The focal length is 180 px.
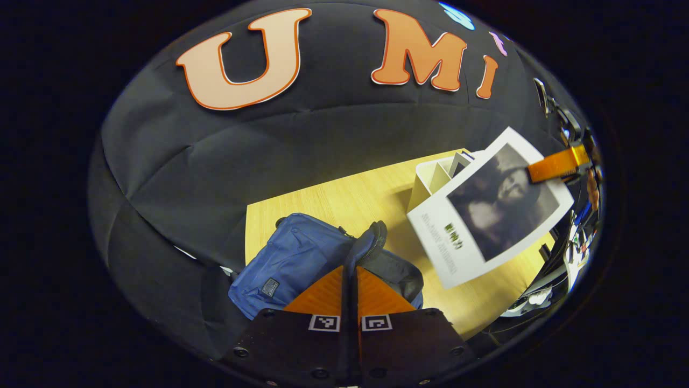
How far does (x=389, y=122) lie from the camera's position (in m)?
0.49

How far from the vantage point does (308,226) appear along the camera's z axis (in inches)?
15.74

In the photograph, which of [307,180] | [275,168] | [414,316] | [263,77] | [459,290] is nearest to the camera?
[414,316]

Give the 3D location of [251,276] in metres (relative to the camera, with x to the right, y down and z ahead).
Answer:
(-0.208, 0.201, 0.311)

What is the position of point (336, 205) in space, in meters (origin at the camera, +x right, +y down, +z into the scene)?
(-0.026, 0.029, 0.583)

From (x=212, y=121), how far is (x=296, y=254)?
1.473 feet

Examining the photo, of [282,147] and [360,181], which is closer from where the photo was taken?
[282,147]

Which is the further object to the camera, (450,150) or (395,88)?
(450,150)

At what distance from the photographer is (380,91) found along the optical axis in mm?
380

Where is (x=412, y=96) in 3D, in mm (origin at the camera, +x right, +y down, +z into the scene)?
(209, -352, 411)

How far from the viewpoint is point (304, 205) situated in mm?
599

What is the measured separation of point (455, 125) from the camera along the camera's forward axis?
1.827 ft

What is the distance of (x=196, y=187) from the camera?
0.43 meters

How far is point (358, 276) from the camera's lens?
0.394ft

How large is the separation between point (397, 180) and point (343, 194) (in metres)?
0.21

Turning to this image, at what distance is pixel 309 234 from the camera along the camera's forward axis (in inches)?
15.29

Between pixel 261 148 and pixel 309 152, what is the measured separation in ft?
0.50

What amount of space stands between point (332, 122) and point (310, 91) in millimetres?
126

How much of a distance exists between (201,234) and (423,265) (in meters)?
0.79

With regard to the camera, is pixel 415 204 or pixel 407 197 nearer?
pixel 415 204

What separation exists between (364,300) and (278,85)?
45.2cm

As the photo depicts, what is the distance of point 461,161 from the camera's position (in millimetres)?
354

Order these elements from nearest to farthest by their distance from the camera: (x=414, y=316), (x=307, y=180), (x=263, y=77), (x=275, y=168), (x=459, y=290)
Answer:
1. (x=414, y=316)
2. (x=263, y=77)
3. (x=459, y=290)
4. (x=275, y=168)
5. (x=307, y=180)
